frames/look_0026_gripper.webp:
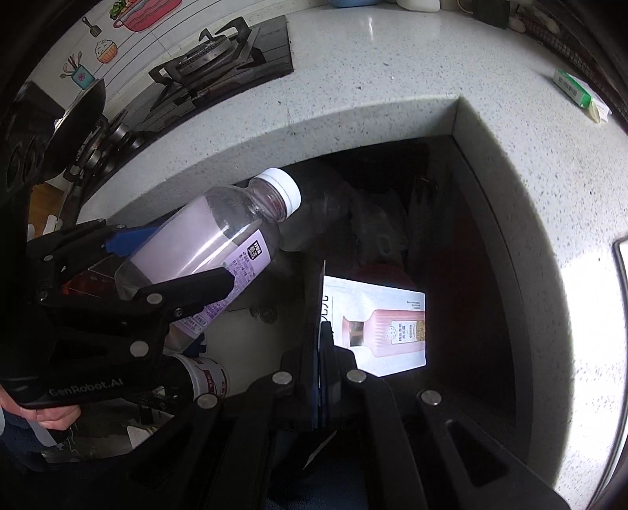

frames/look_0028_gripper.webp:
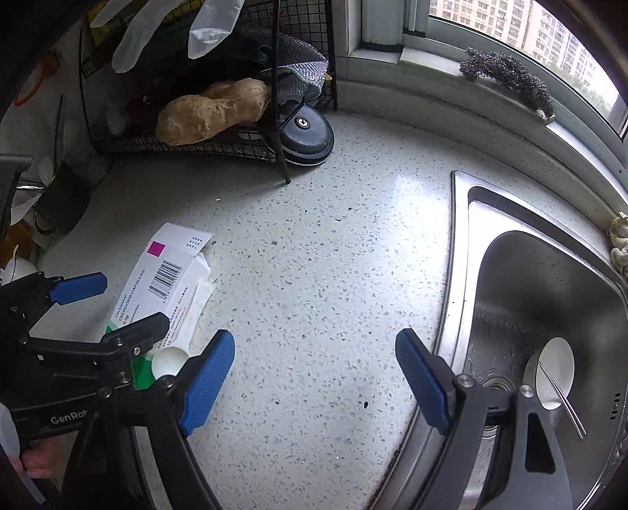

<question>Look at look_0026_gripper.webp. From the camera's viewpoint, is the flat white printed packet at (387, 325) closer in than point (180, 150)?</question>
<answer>yep</answer>
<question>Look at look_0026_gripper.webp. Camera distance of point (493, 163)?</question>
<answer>The camera is 13.3 centimetres from point (493, 163).</answer>
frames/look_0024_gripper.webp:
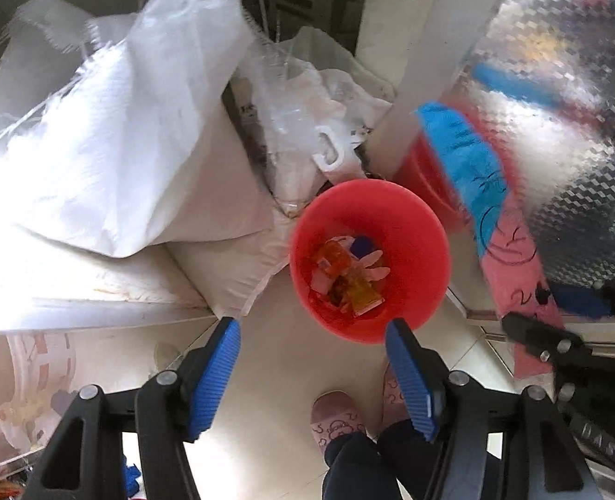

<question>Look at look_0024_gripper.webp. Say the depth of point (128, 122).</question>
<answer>It's about 12.6 centimetres away.</answer>
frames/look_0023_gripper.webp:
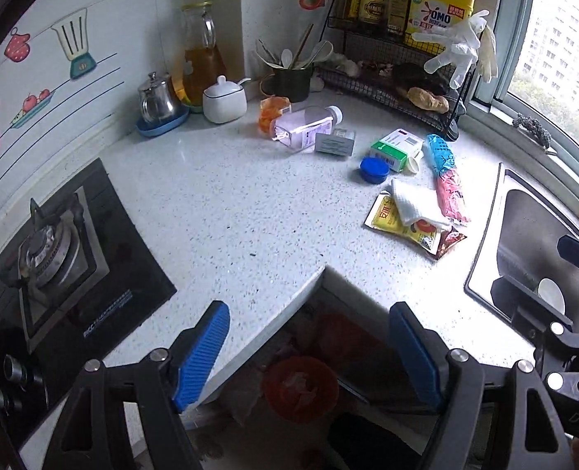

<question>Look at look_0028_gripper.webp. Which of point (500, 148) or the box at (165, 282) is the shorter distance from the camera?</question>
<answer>Closer: the box at (165, 282)</answer>
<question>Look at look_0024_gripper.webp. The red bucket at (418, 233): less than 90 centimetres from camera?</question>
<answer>yep</answer>
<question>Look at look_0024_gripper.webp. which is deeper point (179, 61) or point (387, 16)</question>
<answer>I'd go with point (387, 16).</answer>
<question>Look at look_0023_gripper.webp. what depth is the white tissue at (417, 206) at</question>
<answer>It's about 30.0 centimetres away.</answer>
